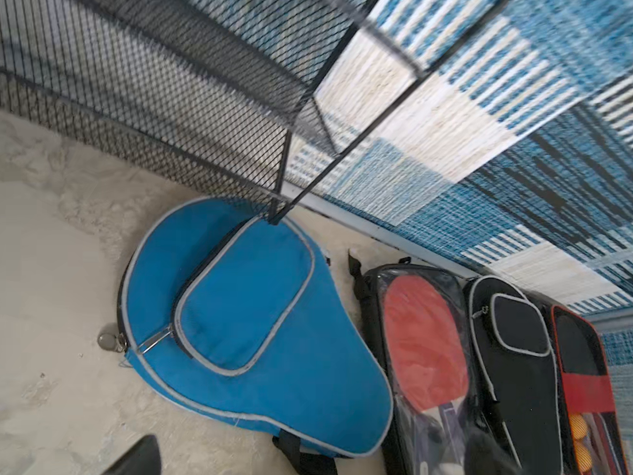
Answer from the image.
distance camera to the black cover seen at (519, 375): 18.4in.
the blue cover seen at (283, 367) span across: 9.7in.
